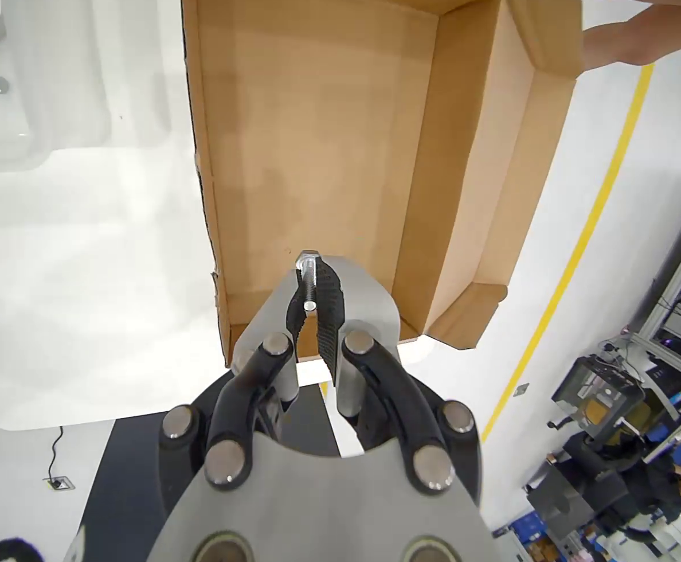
depth from camera for the surface at <72, 417>
Measure in m. Format: JSON
Answer: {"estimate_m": 0.303}
the camera and the surface at <106, 94> less than 0.076 meters apart? Format: JSON
Answer: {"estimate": false}
Depth-wise, which is further back, the surface at <610, 93> or the surface at <533, 393>? Format: JSON
Answer: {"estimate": "surface at <533, 393>"}
